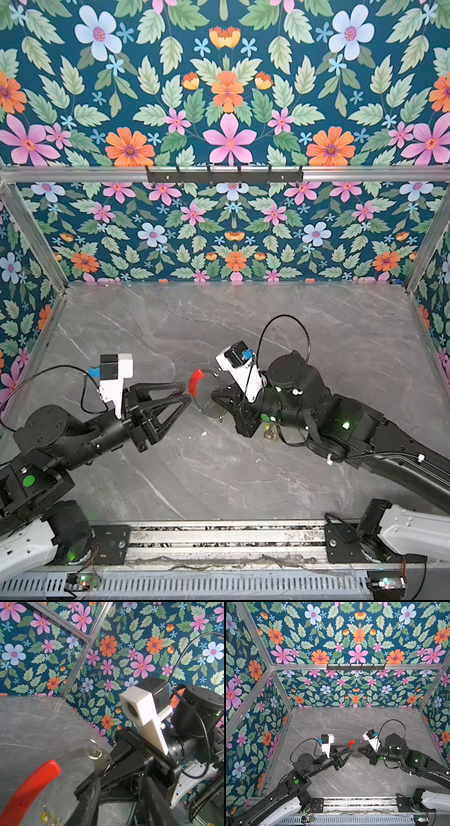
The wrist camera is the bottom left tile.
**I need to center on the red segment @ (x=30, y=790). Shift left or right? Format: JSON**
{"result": "left"}

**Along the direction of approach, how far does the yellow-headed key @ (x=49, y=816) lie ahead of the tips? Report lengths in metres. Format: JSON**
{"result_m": 0.129}

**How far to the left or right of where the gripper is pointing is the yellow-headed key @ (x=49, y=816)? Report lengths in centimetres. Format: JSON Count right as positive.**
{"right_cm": -19.0}

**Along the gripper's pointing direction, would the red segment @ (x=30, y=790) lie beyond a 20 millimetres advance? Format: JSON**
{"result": false}

